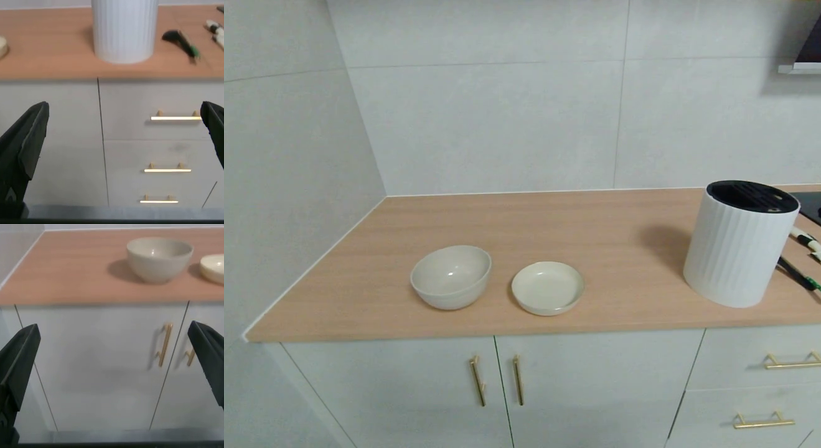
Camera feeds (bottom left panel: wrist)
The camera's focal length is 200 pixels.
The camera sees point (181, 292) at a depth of 44.4 cm.
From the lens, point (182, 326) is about 50.8 cm away.
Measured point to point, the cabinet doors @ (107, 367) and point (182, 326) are 24.1 cm apart.
